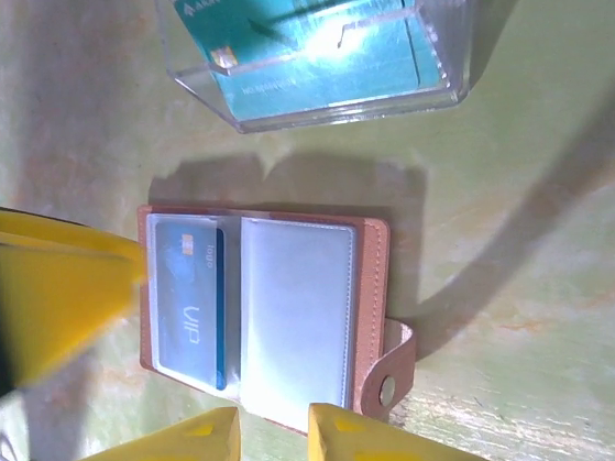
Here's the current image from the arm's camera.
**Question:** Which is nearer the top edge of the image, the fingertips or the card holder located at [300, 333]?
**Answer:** the card holder located at [300, 333]

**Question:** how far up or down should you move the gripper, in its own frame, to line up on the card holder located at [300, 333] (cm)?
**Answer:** down: 3.7 centimetres

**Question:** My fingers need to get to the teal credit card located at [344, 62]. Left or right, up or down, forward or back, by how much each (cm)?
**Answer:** right: 2.7 centimetres, up: 7.2 centimetres and forward: 10.1 centimetres

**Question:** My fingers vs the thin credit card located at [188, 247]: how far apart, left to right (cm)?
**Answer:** left: 4.3 centimetres

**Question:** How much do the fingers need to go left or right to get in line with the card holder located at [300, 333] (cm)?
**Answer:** right: 1.4 centimetres

